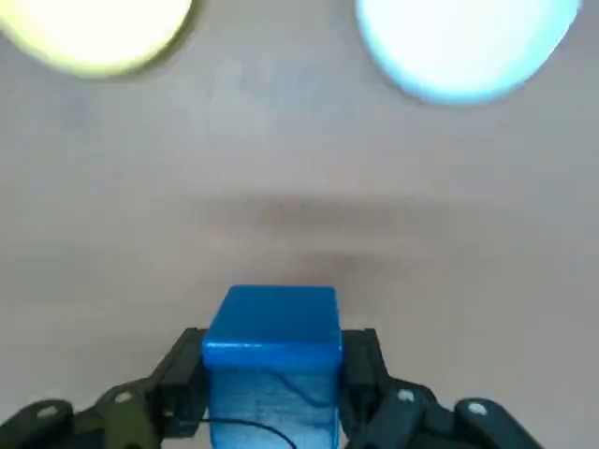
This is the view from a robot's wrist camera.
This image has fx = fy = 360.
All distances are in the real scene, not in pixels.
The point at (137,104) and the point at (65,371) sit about 29.3 cm from each other.
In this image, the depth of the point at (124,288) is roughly 36.6 cm.
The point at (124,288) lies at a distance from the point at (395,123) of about 31.1 cm.
